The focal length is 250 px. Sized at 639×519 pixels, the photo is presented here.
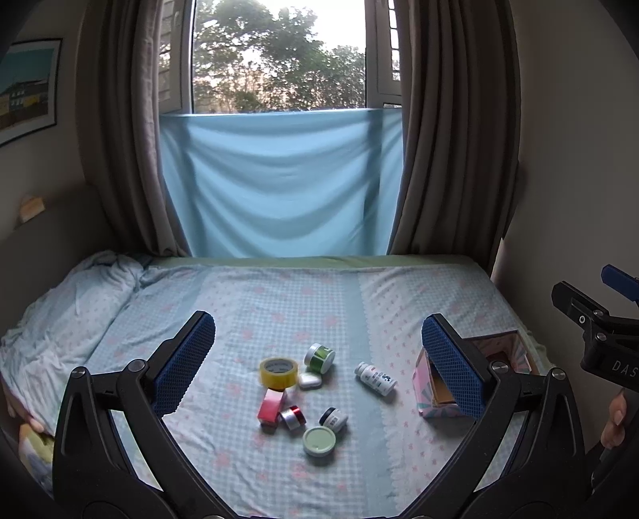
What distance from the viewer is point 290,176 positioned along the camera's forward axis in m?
1.12

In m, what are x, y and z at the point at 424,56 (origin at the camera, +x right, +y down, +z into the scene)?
(0.408, -0.731, 0.678)

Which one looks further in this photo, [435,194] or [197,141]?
[197,141]

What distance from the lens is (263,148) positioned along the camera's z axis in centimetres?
105.9

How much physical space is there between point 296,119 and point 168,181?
2.379 feet

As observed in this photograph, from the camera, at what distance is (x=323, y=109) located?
101.4cm

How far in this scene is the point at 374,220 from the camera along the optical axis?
123.3 cm

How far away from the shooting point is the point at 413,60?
69.6 centimetres

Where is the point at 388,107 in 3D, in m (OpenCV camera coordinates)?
(0.321, -0.633, 0.975)

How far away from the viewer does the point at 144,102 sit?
0.69m

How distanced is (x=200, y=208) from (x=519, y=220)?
1579 millimetres

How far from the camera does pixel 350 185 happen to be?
1147 mm

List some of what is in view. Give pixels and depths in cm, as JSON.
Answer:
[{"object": "small dark-lidded jar", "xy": [333, 419], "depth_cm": 42.8}, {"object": "white case", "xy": [309, 381], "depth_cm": 54.7}, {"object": "yellow tape roll", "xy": [278, 372], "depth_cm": 52.8}, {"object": "red tin", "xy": [293, 417], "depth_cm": 43.3}, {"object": "blue cloth", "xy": [275, 183], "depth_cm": 113.7}, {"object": "white bottle", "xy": [375, 379], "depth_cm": 52.4}]

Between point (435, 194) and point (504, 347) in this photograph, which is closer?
point (504, 347)

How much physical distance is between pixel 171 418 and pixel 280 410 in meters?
0.29

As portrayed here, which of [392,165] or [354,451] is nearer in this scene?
[354,451]

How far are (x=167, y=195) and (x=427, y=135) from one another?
1213 mm

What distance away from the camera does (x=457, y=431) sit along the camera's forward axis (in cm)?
38.2
